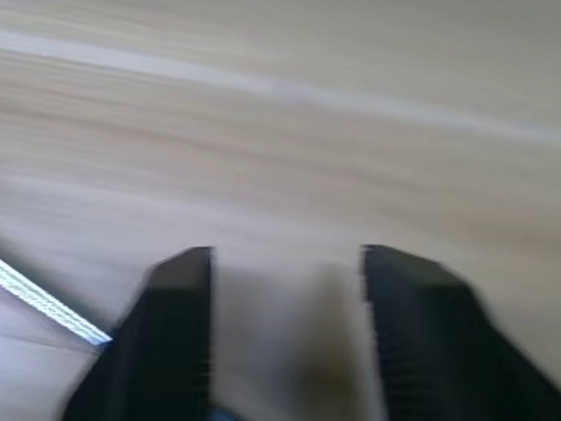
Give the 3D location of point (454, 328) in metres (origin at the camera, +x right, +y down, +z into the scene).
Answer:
(0.021, 0.014, 0.077)

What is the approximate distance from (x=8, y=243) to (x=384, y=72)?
0.09 metres

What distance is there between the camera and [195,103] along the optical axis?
131mm

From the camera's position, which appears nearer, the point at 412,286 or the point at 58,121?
the point at 412,286

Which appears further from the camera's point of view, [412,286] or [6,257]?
[6,257]

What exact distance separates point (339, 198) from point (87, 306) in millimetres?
55

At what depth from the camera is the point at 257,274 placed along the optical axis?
0.400ft

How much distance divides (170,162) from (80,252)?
0.03m

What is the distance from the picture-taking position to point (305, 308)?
12.1cm

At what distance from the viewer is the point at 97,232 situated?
0.12 metres

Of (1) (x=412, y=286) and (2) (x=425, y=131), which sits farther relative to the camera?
(2) (x=425, y=131)

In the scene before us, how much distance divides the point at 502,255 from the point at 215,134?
6.6 centimetres

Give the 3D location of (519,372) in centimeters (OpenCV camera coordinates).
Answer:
(2.8, 1.9, 7.3)

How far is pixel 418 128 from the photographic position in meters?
0.14

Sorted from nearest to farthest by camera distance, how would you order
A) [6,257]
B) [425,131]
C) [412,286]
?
1. [412,286]
2. [6,257]
3. [425,131]

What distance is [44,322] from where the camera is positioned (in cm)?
11.3

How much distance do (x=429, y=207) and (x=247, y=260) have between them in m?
0.04

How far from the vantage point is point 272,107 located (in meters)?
0.13

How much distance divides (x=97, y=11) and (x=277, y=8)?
0.04 metres

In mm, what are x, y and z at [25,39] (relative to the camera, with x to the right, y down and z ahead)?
(-55, -37, 129)

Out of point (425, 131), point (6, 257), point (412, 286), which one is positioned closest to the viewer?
point (412, 286)

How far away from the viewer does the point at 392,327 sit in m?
0.09

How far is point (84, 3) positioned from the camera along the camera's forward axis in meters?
0.13
